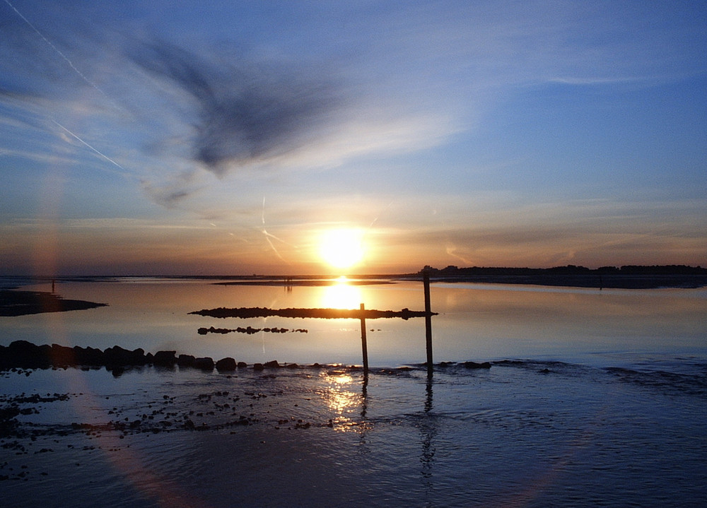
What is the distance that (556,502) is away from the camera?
33.7ft

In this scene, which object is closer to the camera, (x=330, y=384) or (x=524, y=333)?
(x=330, y=384)

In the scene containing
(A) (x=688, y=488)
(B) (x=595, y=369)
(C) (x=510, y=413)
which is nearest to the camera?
(A) (x=688, y=488)

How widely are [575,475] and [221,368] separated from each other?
1871 cm

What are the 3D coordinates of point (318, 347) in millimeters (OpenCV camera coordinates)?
(-2381, 6396, 34594)

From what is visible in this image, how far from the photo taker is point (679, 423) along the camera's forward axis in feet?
50.2

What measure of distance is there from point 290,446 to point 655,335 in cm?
3134

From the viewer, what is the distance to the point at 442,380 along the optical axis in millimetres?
22656

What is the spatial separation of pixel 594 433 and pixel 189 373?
18.5 meters

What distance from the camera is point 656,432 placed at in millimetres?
14500

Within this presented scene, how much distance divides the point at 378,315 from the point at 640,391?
3853 cm

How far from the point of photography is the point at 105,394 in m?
20.4

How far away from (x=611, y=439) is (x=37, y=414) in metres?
17.8

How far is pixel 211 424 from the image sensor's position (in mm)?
15789

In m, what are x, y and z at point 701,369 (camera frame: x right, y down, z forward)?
(16.13, 5.37, 23.56)

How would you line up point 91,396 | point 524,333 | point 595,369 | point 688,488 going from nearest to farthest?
point 688,488 → point 91,396 → point 595,369 → point 524,333

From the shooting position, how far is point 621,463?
12320 millimetres

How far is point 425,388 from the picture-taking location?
21094 mm

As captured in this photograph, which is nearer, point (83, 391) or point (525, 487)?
point (525, 487)

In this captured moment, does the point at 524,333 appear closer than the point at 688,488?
No

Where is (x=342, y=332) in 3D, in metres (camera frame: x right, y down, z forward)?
(-0.94, 6.74, 43.69)

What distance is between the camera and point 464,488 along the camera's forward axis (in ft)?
36.4

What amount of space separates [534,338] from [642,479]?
2538 cm
